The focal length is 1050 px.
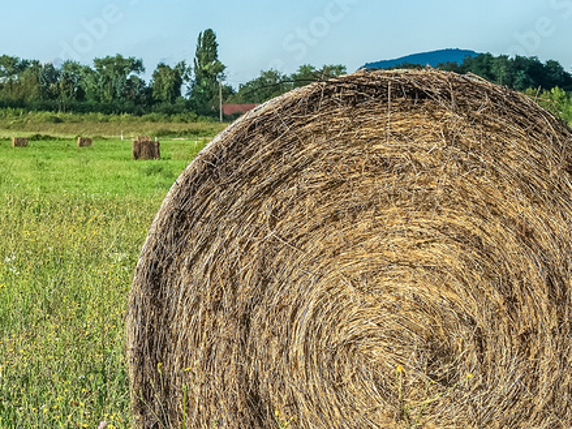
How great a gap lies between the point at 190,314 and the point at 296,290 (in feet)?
1.65

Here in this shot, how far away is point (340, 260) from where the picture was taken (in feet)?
16.0

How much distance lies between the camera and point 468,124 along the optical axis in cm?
465

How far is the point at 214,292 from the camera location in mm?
4860

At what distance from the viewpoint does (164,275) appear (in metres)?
4.88

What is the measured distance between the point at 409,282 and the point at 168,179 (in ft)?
68.6

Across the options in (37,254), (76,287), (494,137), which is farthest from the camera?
(37,254)

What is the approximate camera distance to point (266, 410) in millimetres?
4844

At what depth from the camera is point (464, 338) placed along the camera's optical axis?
15.6ft

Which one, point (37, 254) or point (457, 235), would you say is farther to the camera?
point (37, 254)

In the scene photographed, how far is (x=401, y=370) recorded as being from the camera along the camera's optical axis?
4797 mm

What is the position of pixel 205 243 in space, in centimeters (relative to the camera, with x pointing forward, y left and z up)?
(487, 38, -13)

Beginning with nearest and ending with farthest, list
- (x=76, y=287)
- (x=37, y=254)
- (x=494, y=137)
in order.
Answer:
(x=494, y=137)
(x=76, y=287)
(x=37, y=254)

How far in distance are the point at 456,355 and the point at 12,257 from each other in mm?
6397

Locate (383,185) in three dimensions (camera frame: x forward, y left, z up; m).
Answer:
(4.79, -0.43, 0.13)

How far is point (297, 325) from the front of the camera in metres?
4.87

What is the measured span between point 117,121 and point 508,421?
69523 mm

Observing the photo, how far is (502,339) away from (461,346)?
0.58 ft

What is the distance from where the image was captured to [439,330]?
478 cm

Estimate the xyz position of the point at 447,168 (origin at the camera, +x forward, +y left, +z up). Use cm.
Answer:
(470, -70, 20)

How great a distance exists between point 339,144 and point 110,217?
33.3 ft

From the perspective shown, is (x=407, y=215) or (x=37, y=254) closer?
(x=407, y=215)

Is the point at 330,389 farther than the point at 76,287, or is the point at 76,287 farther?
the point at 76,287
